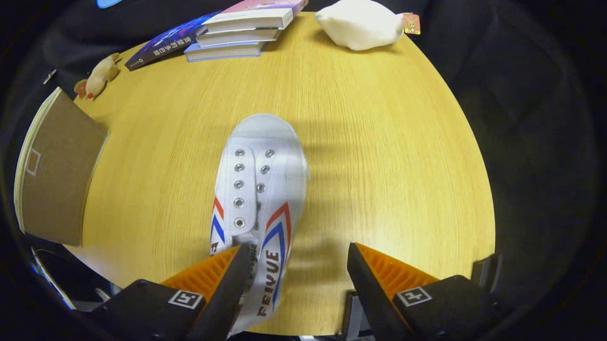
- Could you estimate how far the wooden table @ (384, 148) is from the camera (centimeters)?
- ~23.0 centimeters.
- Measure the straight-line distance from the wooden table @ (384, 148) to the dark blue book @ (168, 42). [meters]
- ~0.509 meters.
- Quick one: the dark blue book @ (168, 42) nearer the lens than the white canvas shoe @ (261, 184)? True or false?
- False.
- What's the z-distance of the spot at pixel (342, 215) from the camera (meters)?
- ~0.196 meters.
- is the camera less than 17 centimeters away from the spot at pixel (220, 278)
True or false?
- True.
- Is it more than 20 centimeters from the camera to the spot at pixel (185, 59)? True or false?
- True.
